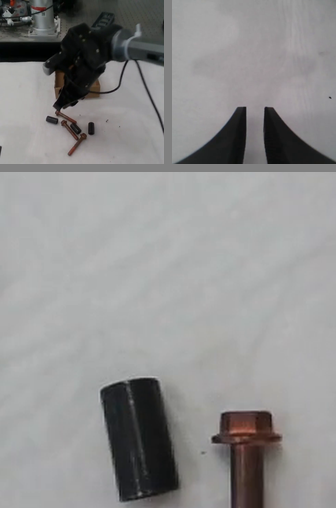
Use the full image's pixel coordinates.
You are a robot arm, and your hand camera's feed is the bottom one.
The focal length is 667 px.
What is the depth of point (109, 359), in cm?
20.9
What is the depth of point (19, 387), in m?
0.208
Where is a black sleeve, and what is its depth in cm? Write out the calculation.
Pixel: (137, 438)
Edge pixels: (129, 381), (150, 496)
Size in pixels = √((150 - 129)² + (496 - 381)²) = 117 px
Real size ≈ 3.4 cm
Distance from the camera = focal length × real size / size in pixels = 667 × 3.4 / 117 = 19.4 cm
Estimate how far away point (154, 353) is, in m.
0.209
